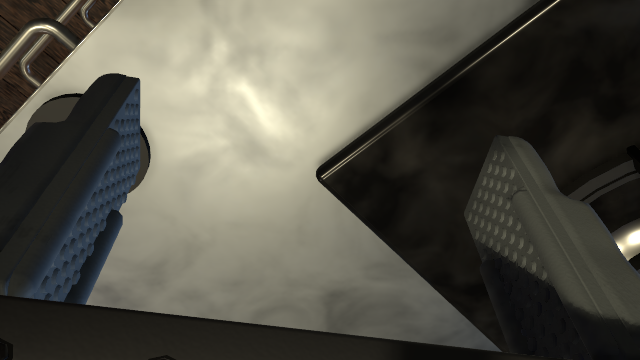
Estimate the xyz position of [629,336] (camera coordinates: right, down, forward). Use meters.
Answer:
(0.052, 0.026, 0.092)

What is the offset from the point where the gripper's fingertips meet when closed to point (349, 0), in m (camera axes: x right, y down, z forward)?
(0.016, -0.081, 0.119)

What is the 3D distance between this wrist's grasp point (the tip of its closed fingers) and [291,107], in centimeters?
15.5

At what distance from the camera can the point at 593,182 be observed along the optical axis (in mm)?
314

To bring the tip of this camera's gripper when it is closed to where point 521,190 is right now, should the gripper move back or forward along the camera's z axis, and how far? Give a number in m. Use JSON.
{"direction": "back", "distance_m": 0.025}

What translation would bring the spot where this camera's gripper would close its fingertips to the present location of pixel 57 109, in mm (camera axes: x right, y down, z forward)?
(-140, -30, 144)

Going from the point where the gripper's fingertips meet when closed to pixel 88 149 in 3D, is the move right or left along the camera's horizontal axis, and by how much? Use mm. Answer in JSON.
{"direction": "left", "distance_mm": 45}

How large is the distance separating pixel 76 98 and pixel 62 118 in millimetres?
16

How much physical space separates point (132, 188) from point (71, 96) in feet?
0.207

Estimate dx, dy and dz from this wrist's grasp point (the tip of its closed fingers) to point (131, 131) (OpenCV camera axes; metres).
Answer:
(-0.046, -0.004, -0.014)

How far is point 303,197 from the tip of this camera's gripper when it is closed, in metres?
0.187

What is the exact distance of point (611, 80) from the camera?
286 mm

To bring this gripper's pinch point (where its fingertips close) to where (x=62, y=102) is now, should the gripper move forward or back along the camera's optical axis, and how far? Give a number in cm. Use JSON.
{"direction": "forward", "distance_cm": 14.2}

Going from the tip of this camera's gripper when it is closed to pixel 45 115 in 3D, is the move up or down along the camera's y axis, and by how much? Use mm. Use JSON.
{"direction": "up", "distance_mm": 27}

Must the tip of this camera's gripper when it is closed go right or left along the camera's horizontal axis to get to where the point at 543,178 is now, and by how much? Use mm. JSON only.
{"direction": "right", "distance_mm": 55}

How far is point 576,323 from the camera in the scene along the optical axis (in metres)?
0.098

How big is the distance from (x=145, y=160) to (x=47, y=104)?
58 mm

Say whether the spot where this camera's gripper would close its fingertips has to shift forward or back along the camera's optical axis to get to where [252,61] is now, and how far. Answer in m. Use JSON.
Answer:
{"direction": "forward", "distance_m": 0.136}

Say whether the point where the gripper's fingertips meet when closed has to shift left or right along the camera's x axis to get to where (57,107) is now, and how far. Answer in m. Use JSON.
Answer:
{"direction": "left", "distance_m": 0.140}

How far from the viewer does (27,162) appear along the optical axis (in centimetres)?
10.1
